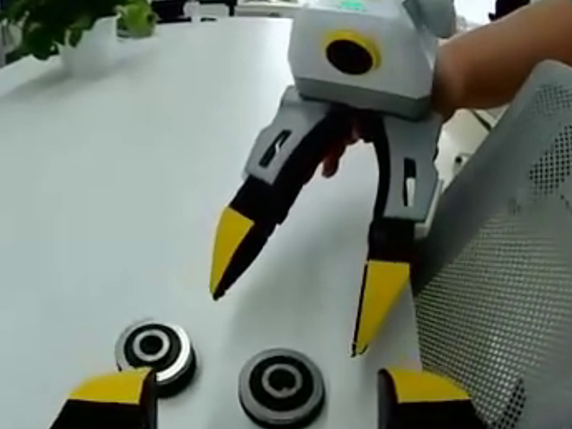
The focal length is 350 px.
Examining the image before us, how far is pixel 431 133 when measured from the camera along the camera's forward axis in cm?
17.7

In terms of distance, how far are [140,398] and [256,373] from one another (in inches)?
3.31

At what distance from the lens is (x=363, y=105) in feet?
0.611

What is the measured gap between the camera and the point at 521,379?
152mm

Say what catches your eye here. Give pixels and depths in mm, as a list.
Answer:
- wheels [153, 355]: 160 mm

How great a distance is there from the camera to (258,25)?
49.73 inches

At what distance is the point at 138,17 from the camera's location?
609mm

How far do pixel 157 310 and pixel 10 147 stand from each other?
1.250ft

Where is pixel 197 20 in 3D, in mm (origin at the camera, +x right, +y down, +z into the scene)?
(-382, -834, 1320)

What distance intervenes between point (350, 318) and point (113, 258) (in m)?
0.172

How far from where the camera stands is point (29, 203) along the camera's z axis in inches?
11.02

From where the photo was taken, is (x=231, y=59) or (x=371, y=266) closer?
(x=371, y=266)

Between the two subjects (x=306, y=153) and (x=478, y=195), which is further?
(x=478, y=195)

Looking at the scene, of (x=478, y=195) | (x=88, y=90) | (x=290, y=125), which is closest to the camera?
(x=290, y=125)

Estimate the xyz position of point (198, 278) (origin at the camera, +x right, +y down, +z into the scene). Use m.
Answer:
(-0.059, 0.043, 0.231)

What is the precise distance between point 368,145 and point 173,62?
1.749 feet

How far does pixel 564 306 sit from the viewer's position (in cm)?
14.9

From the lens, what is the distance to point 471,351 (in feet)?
0.631
